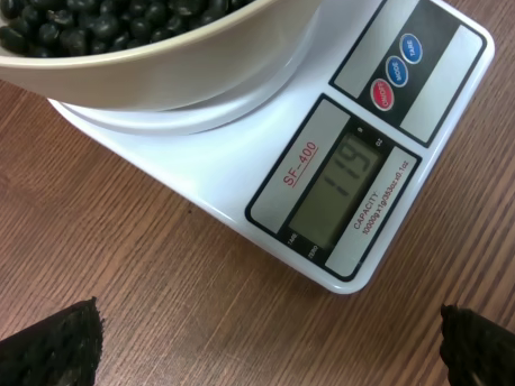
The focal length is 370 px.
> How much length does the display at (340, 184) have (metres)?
About 0.050 m
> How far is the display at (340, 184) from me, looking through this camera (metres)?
About 0.164 m
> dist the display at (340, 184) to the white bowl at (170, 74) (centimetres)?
About 9.2 cm
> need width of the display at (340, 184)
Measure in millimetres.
About 20 mm
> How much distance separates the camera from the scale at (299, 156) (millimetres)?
About 163 mm
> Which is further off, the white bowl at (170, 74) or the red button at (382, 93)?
The red button
